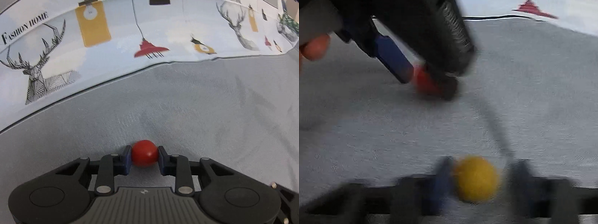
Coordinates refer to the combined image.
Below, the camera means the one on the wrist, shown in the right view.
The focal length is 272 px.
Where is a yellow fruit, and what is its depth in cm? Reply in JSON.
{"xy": [475, 183], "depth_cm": 13.3}
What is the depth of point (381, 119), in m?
0.194
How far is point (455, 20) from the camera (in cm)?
12.5
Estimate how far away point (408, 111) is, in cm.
20.3
